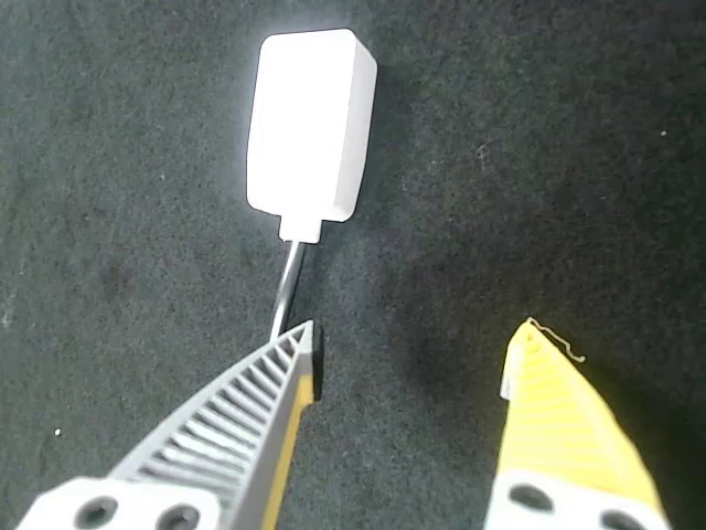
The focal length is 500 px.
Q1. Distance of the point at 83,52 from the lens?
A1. 19.7 cm from the camera.

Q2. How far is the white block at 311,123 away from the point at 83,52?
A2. Estimated: 12.0 cm.

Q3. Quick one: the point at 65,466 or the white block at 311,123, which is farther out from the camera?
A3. The point at 65,466 is deeper.

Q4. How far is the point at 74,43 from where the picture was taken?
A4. 20.0 cm or so.

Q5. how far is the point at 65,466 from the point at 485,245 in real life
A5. They're about 17.1 cm apart.

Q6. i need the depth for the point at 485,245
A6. I'd estimate 13.5 cm.

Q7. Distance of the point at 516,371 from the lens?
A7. The camera is 11.0 cm from the point at 516,371.

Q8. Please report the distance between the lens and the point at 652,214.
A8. Maybe 12.1 cm.

